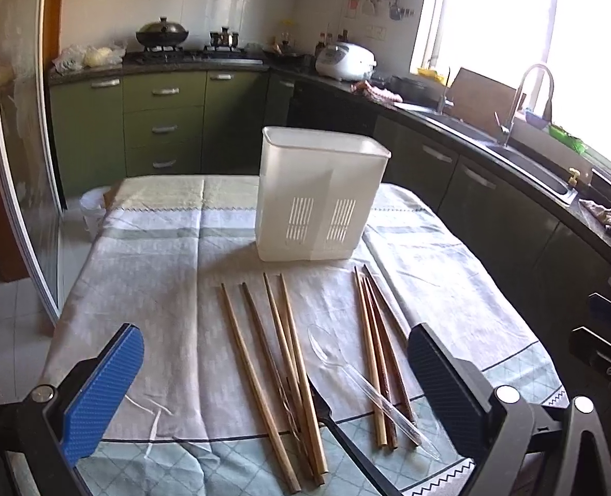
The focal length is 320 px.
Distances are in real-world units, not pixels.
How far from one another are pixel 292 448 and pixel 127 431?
13.8 centimetres

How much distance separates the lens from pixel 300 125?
5.255 ft

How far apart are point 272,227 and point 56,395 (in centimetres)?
32.4

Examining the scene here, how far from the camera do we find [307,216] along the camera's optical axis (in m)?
0.38

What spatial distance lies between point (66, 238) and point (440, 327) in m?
1.67

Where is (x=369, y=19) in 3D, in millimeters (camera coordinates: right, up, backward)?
(444, 1435, -1612)

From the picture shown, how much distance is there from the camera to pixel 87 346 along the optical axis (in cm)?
24.7

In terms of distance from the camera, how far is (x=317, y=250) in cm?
41.5

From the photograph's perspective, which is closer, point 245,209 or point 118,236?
point 118,236

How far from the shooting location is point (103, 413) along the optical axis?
7.0 cm

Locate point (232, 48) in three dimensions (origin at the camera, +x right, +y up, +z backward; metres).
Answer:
(-0.443, 1.289, -1.730)

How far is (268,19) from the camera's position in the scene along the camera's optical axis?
194.2 centimetres

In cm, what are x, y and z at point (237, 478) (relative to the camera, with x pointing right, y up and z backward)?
(-4.7, -17.8, -19.4)

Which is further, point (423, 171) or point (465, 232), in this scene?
point (423, 171)

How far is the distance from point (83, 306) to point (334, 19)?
225.8 cm

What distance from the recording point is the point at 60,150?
1.26 metres

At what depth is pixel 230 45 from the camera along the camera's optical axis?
1682 mm

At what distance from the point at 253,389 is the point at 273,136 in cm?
27.2

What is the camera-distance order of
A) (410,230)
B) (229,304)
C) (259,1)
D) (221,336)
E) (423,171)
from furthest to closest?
1. (259,1)
2. (423,171)
3. (410,230)
4. (229,304)
5. (221,336)

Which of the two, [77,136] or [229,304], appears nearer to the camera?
[229,304]

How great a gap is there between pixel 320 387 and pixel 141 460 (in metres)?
0.17

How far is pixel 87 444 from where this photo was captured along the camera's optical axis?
5.8 cm

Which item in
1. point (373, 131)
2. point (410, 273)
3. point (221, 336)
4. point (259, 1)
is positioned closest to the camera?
point (221, 336)
